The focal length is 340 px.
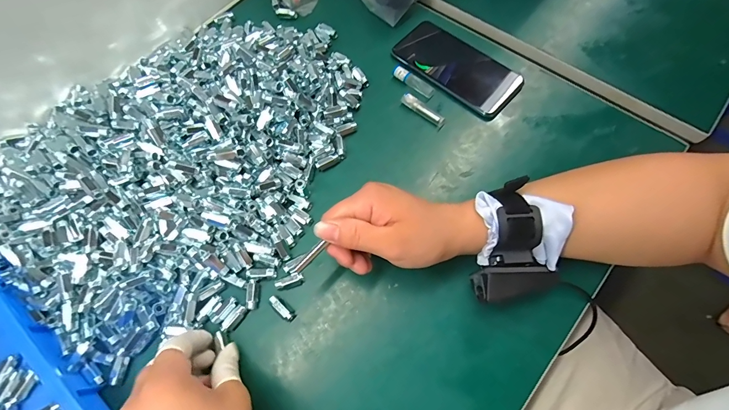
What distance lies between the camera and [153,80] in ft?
1.22

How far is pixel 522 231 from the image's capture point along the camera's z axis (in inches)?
10.90

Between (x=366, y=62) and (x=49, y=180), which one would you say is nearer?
(x=49, y=180)

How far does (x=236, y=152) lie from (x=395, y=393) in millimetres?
273

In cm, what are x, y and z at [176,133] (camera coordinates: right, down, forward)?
(-18.9, -7.2, 34.8)

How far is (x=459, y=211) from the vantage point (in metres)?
0.29

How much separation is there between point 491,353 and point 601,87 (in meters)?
0.34

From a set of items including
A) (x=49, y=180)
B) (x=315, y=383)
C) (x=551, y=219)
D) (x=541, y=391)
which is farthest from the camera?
(x=541, y=391)

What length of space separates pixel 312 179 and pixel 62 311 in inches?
10.31

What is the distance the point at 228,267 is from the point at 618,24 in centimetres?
55.7

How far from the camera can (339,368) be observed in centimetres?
31.0

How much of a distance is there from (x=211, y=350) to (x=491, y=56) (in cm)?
44.8

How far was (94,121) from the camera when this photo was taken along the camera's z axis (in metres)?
0.35

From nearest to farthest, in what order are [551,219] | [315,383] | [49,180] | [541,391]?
[551,219]
[315,383]
[49,180]
[541,391]

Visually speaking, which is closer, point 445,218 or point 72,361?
point 445,218

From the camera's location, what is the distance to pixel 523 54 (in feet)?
1.47

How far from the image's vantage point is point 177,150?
1.138 feet

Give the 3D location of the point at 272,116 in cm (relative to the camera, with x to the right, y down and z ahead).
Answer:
(-9.8, -9.4, 36.9)

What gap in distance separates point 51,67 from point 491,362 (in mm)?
565

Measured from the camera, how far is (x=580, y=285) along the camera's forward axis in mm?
315

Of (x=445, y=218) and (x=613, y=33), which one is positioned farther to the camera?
(x=613, y=33)

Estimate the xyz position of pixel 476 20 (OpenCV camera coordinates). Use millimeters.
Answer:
(150, -246, 461)

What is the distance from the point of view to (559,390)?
40.3 cm
